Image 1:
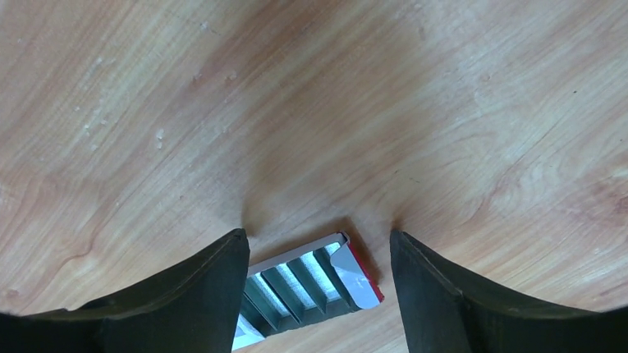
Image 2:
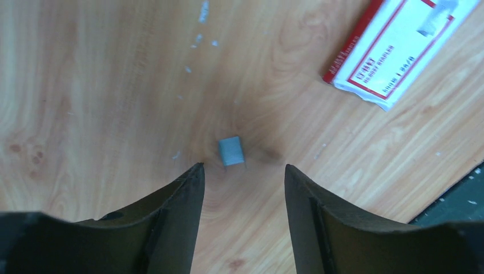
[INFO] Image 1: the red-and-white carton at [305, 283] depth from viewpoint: 157 millimeters
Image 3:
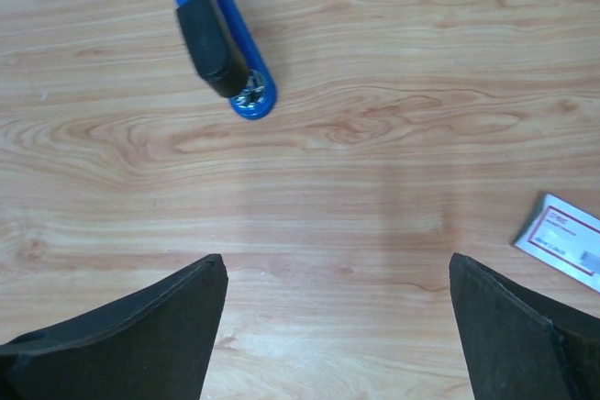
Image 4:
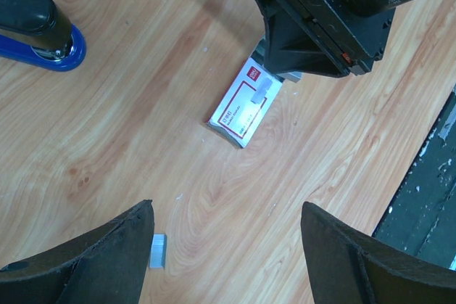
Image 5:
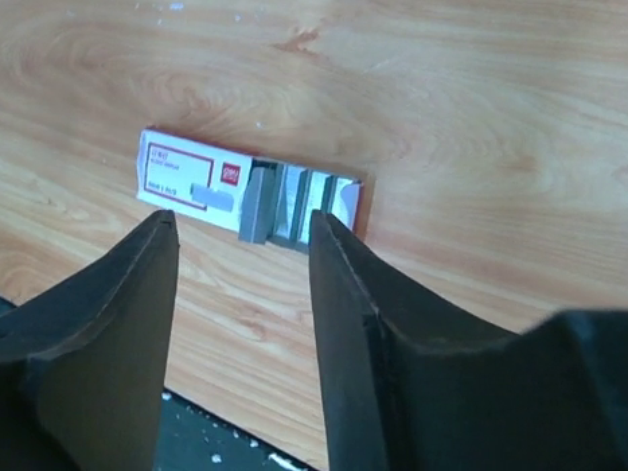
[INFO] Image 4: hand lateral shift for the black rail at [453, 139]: Right 261 millimeters
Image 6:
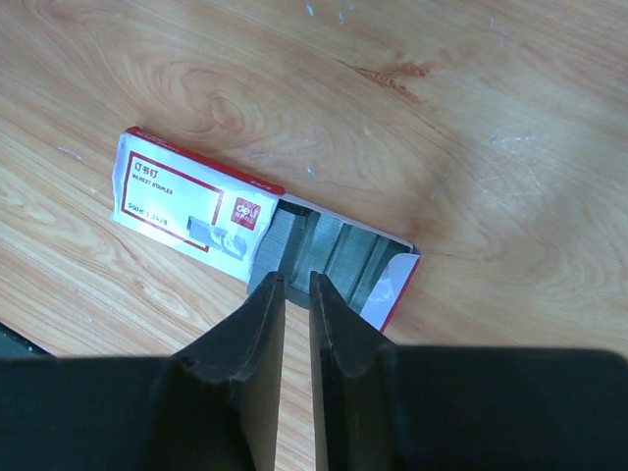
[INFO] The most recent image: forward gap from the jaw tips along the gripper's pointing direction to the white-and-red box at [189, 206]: 30 millimeters
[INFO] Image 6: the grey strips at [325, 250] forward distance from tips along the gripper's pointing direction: 14 millimeters
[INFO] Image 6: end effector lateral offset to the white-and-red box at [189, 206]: Left 35 millimeters
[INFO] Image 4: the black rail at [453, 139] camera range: 361 millimeters
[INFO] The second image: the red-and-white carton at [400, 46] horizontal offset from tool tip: Right 71 millimeters
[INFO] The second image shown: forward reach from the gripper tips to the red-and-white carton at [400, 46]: 21 millimeters
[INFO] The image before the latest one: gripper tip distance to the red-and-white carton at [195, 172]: 144 millimeters
